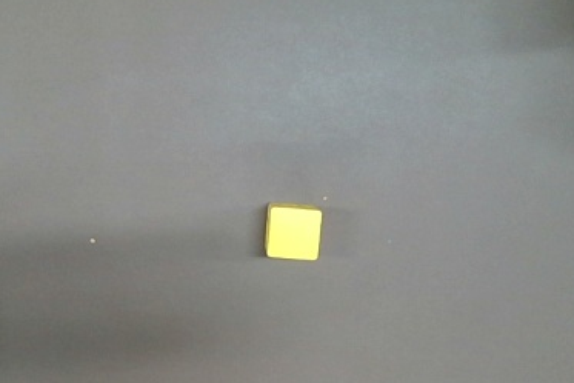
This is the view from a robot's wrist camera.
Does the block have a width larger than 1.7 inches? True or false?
true
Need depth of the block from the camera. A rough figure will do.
about 23 inches
